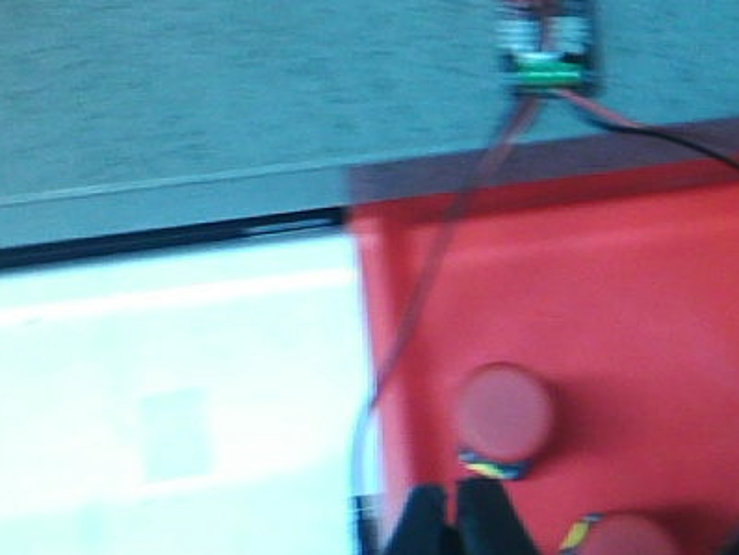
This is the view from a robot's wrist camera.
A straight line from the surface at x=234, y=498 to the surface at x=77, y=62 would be 7.7in long.
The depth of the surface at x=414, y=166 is 14.2in.
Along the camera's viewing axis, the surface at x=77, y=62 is 15.0in out.
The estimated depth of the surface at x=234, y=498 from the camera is 16.4in.
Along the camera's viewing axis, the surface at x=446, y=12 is 14.5in out.
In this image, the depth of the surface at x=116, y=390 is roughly 17.3in.
